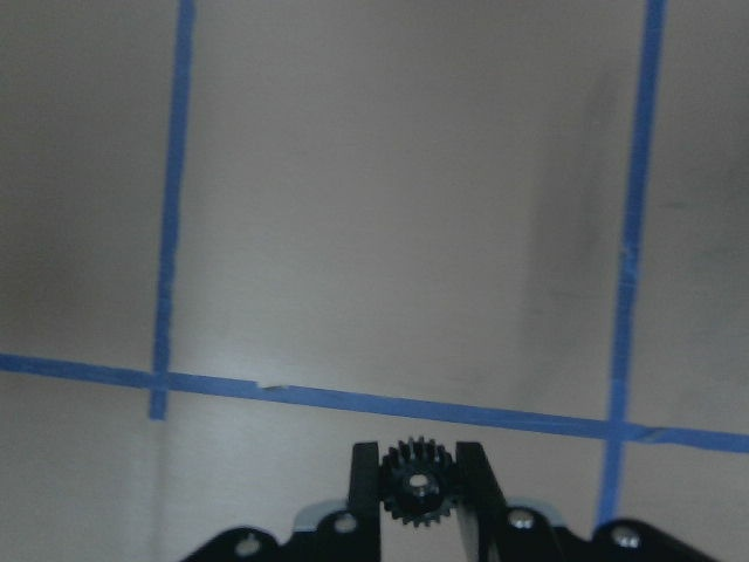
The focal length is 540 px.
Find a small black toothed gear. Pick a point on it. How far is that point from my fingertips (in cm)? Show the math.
Where the fingertips would meet: at (416, 477), depth ≈ 16.0 cm
Small black toothed gear: at (419, 492), depth ≈ 13.4 cm
Forward = object depth - fingertip depth = 13.4 - 16.0 = -2.6 cm
Right of the fingertips ≈ -0.1 cm
Down from the fingertips ≈ -0.6 cm
Total distance = sqrt(forward^2 + right^2 + down^2) = sqrt((-2.6)^2 + (-0.1)^2 + (-0.6)^2) = 2.7 cm
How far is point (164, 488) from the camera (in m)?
0.290
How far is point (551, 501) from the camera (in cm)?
27.5
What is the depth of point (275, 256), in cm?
28.0
